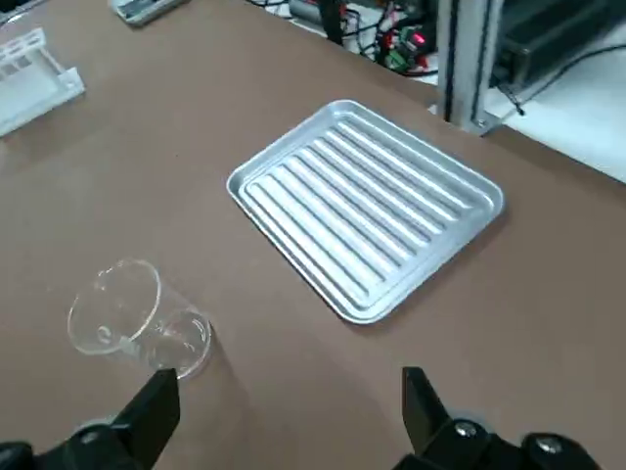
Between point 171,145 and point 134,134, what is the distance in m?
0.09

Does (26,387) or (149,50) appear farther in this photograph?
(149,50)

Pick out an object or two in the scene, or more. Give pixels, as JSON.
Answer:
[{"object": "beaker", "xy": [138, 319]}]

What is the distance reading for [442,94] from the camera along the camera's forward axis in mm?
414

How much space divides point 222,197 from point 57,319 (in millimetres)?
230

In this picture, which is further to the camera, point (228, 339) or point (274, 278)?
point (274, 278)

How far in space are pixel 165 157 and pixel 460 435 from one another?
535 mm

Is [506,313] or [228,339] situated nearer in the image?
[506,313]

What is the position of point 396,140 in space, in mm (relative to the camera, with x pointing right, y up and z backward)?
(97, 114, -448)

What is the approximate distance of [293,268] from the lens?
0.38 m

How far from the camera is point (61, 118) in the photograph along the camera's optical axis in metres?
0.68

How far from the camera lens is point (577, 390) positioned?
10.71 inches

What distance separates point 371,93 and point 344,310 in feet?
1.02

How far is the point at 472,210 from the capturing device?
371 mm

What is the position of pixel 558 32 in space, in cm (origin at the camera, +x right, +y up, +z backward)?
(27.4, 22.9, -42.3)

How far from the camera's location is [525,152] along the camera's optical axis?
398mm

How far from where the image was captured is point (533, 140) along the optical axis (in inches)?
15.88

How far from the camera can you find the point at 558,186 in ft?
1.20
